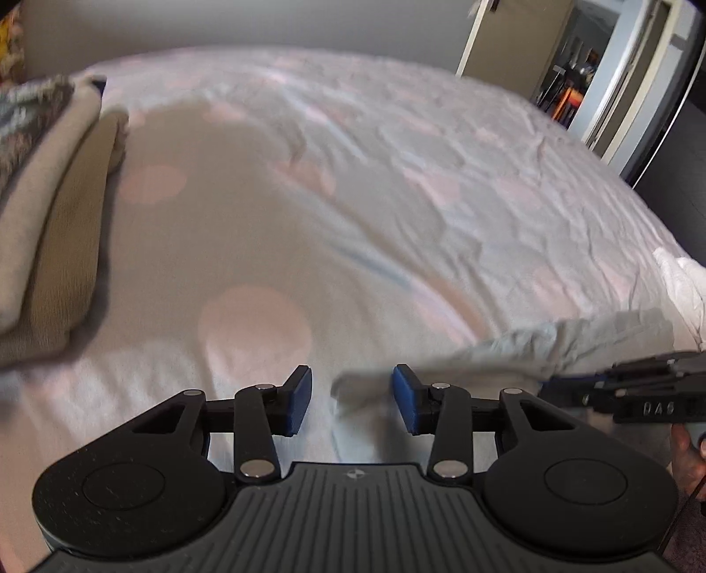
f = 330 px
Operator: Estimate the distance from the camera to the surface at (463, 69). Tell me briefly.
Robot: 58.9 in, roughly.
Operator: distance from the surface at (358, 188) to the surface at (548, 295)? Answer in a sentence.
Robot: I get 8.7 in.
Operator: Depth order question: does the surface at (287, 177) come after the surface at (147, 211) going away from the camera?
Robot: Yes
